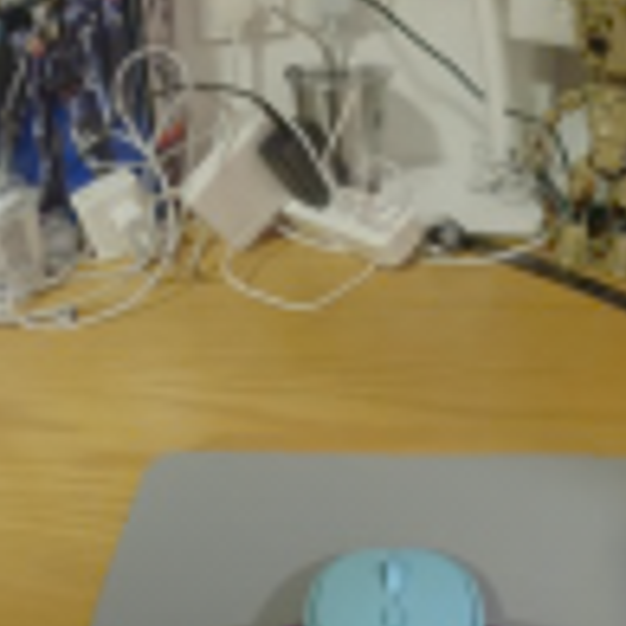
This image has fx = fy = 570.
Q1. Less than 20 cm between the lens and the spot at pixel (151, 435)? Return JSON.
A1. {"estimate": false}

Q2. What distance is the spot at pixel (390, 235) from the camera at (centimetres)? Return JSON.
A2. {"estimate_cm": 45.1}

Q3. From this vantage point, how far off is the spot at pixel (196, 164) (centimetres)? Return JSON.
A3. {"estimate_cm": 59.1}

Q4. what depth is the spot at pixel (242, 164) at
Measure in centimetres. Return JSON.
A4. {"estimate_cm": 48.7}

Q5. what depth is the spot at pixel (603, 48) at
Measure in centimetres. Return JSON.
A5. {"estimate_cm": 41.8}

